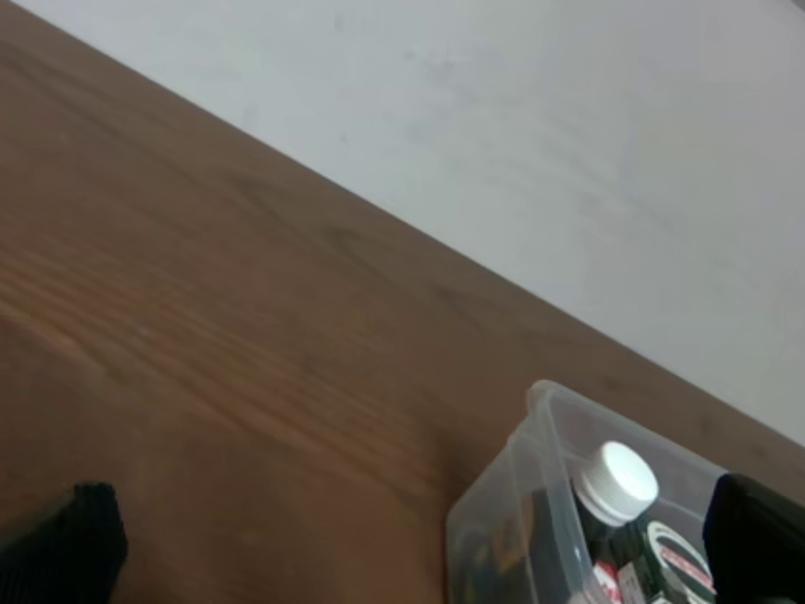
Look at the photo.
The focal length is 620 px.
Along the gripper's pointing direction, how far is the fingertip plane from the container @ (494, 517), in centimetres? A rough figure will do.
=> 14 cm
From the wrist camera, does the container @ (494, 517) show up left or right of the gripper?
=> Right
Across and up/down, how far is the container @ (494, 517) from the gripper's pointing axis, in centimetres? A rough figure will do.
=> Right by 5 cm, down by 15 cm
